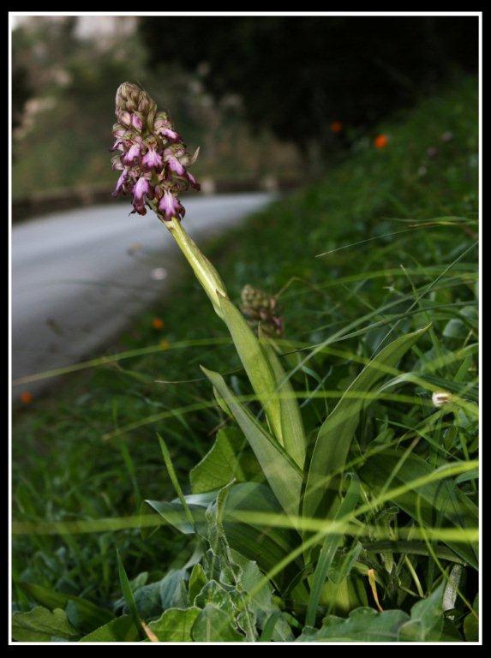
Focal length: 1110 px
### So how far away from us is the broad green leaf at pixel column 347, row 427 in this picture? In millimetres, please.
843 millimetres

